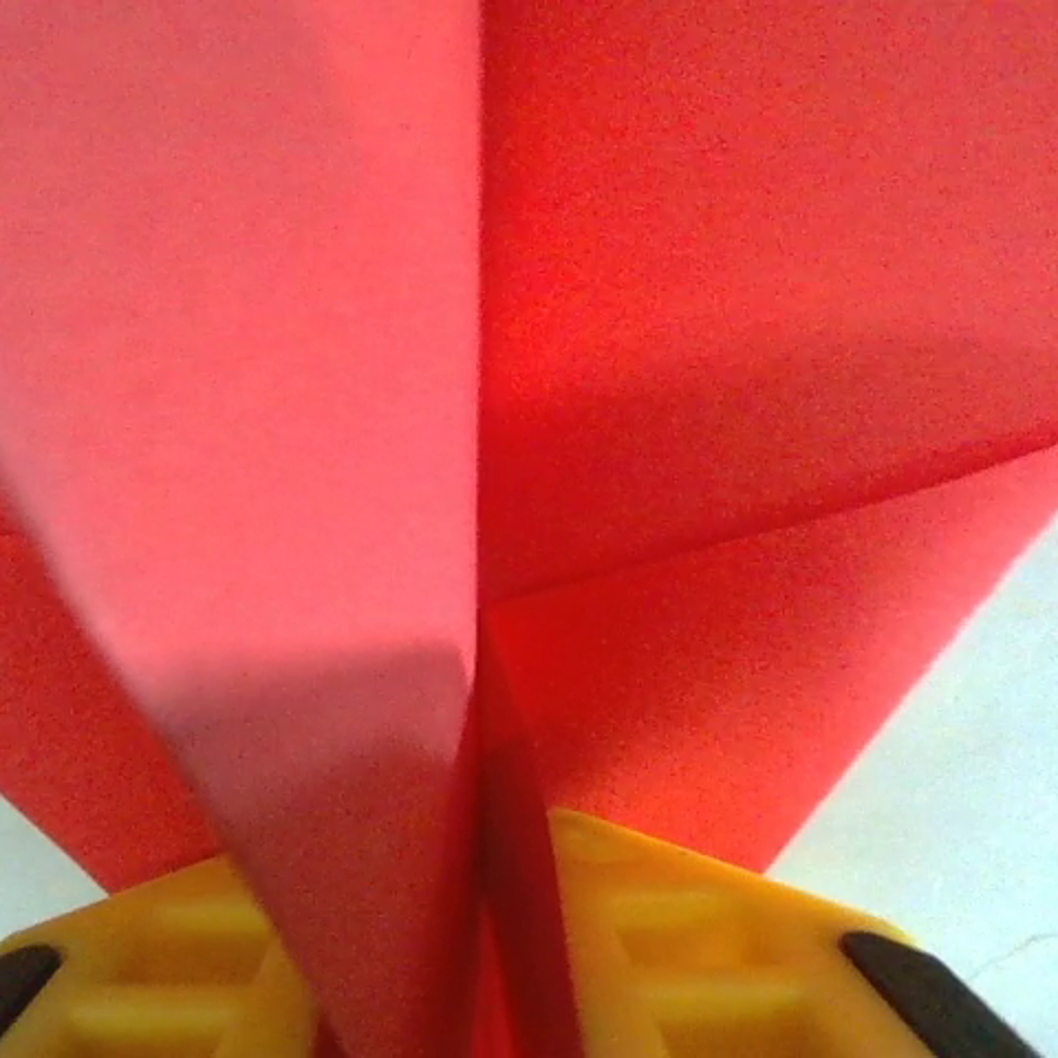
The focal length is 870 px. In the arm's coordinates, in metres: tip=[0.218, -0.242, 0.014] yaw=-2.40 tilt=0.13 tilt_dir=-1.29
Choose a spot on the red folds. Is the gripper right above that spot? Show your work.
Red folds: pixel (741, 331)
Going straight down, the gripper lands at: (447, 850)
Offset right in the picture: about 0.026 m
Offset up in the picture: about 0.055 m
Picture right, in the arm's axes = (cos(yaw), sin(yaw)) = (cos(-2.40), sin(-2.40)) = (-0.737, -0.675)
Picture up, in the arm's axes = (-sin(yaw), cos(yaw)) = (0.675, -0.737)
Move = offset right * picture right + offset up * picture up = 0.026 * (-0.737, -0.675) + 0.055 * (0.675, -0.737) = (0.018, -0.058) m
Target = tip + move = (0.218, -0.242) + (0.018, -0.058) = (0.236, -0.300) m
Length of the move = sqrt(0.018^2 + (-0.058)^2) = 0.061 m
Lined up (within 0.02 m)? 0.061 >= 0.02, so no
